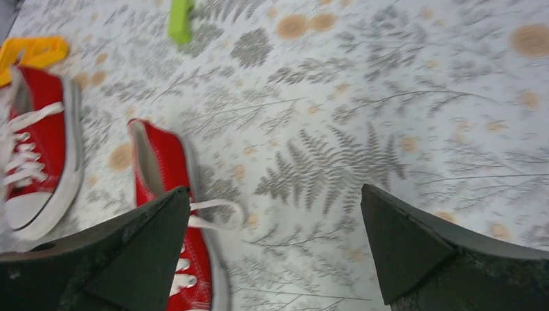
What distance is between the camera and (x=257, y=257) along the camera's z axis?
1.013 ft

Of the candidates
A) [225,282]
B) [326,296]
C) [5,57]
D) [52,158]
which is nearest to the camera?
[326,296]

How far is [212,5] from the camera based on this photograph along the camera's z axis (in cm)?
45.2

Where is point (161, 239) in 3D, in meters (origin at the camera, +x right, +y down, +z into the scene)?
(-0.043, 0.032, 0.114)

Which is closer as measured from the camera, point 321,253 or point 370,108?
point 321,253

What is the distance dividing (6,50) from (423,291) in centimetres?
71.3

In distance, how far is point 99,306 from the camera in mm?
76

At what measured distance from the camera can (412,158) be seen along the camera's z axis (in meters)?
0.295

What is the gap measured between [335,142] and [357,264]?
0.126 m

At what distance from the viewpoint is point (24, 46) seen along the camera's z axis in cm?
52.3

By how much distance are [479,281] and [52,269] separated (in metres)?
0.089

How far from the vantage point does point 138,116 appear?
423mm

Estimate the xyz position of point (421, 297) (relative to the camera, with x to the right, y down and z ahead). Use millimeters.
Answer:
(44, 42, 88)

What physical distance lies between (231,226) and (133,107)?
0.783ft

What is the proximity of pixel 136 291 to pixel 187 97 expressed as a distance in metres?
0.343

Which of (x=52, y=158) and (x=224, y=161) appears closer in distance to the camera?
(x=224, y=161)

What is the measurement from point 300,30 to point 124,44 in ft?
0.963

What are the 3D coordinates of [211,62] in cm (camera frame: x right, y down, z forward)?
(-8.7, -12.9, 41.5)

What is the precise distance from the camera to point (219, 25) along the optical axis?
43.4cm

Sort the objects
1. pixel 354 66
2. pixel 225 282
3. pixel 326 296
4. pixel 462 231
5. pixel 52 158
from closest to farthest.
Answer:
pixel 462 231
pixel 326 296
pixel 225 282
pixel 354 66
pixel 52 158

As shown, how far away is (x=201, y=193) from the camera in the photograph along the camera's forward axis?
0.353 metres

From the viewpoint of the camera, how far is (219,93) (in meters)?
0.393

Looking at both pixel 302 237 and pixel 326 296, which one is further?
pixel 302 237
